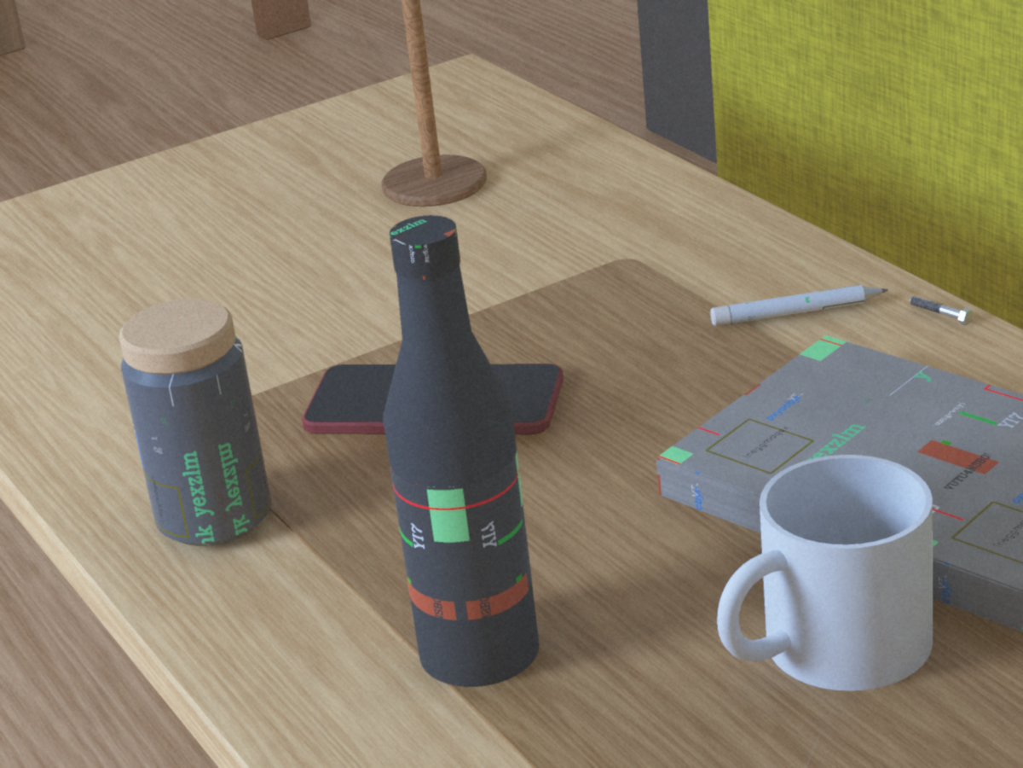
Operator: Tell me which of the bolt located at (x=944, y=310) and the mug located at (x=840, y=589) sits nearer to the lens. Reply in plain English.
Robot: In this photo, of the bolt located at (x=944, y=310) and the mug located at (x=840, y=589), the one closer to the camera is the mug.
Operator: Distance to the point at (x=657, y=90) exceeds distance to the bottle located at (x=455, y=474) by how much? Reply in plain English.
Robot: The depth of the point at (x=657, y=90) minus the depth of the bottle located at (x=455, y=474) comes out to 2.635 metres.
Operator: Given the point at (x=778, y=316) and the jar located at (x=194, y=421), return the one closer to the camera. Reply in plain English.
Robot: Of the point at (x=778, y=316) and the jar located at (x=194, y=421), the lower depth value goes to the jar located at (x=194, y=421).
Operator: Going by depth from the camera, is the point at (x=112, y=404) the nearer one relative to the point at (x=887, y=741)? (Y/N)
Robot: N.
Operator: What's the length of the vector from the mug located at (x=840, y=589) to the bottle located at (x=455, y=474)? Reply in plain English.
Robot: The direct distance between the mug located at (x=840, y=589) and the bottle located at (x=455, y=474) works out to 0.183 metres.
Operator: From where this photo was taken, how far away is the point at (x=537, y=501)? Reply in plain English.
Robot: Judging by eye, the point at (x=537, y=501) is 1.160 metres from the camera.
